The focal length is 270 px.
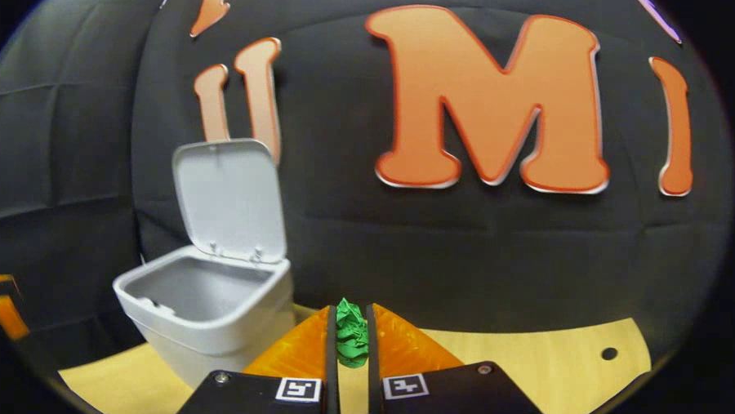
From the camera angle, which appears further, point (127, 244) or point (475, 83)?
point (127, 244)

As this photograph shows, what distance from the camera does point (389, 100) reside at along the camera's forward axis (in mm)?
373

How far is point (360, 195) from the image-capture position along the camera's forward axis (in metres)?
0.43

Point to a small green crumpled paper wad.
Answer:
(351, 333)

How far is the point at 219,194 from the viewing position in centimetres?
35.7

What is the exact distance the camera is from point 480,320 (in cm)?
47.1

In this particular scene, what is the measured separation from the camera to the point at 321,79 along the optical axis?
1.253 feet

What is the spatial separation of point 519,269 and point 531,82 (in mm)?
354

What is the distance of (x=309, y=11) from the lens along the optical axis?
345 millimetres

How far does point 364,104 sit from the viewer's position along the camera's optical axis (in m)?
0.38

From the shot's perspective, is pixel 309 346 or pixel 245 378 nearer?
pixel 245 378

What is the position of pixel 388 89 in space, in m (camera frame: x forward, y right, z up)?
(0.367, 0.036, 0.205)

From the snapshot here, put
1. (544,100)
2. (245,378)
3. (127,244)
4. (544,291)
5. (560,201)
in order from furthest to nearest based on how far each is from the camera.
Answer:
1. (127,244)
2. (544,291)
3. (560,201)
4. (544,100)
5. (245,378)

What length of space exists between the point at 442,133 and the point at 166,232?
84.0 centimetres

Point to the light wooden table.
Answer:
[536, 367]

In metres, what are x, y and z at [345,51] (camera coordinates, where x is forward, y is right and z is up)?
(0.360, -0.031, 0.290)

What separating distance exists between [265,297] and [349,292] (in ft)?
0.90

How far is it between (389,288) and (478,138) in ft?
1.15

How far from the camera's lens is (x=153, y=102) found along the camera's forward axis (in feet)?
1.72
